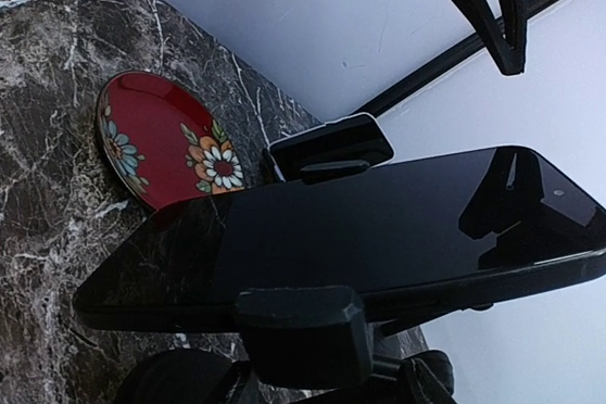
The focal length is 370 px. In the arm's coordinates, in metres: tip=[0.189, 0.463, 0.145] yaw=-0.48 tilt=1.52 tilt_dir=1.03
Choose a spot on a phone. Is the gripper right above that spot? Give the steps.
Phone: pixel (434, 236)
Spot straight below the gripper: (328, 377)
Gap right in the picture ≈ -0.018 m, ignoring height (the point only appears right of the landing spot because of the viewpoint)
Gap up in the picture ≈ 0.012 m
Picture right, in the arm's axes = (cos(yaw), sin(yaw)) = (cos(-0.48), sin(-0.48)) = (0.887, -0.462)
Picture up, in the arm's axes = (-sin(yaw), cos(yaw)) = (0.462, 0.887)
Move = gap right × picture right + gap up × picture up = -0.018 × (0.887, -0.462) + 0.012 × (0.462, 0.887) = (-0.010, 0.019) m
Goal = tip + move = (0.189, 0.463) + (-0.010, 0.019) = (0.179, 0.482) m
Distance to move = √((-0.010)² + 0.019²) = 0.021 m
Lined up (within 0.02 m)? 0.021 ≥ 0.02, so no
